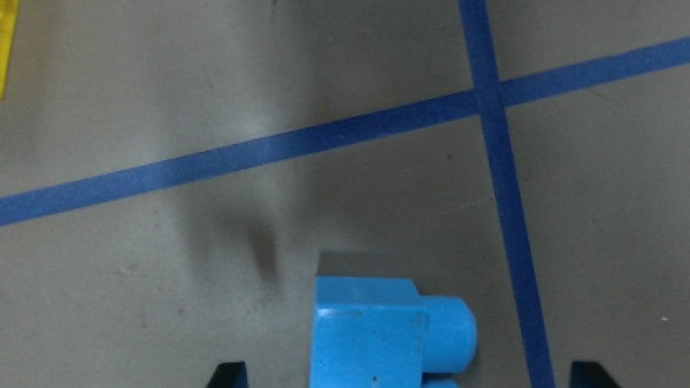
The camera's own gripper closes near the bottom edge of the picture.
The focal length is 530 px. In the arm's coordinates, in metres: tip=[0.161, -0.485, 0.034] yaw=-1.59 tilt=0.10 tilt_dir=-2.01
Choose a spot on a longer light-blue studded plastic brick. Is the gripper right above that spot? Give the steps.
Longer light-blue studded plastic brick: at (368, 373)
Spot straight below the gripper: (408, 358)
Error right in the image ~ -0.013 m
Error up in the image ~ -0.004 m
Image right, in the arm's axes = (cos(yaw), sin(yaw)) = (cos(-1.59), sin(-1.59)) = (-0.019, -1.000)
Image up, in the arm's axes = (-sin(yaw), cos(yaw)) = (1.000, -0.019)
Move = error right * image right + error up * image up = -0.013 * (-0.019, -1.000) + (-0.004) * (1.000, -0.019) = (-0.004, 0.013) m
New position = tip + move = (0.161, -0.485) + (-0.004, 0.013) = (0.157, -0.472) m
Distance to move = sqrt((-0.004)**2 + 0.013**2) = 0.014 m
Lined up (within 0.02 m)? 0.014 < 0.02, so yes
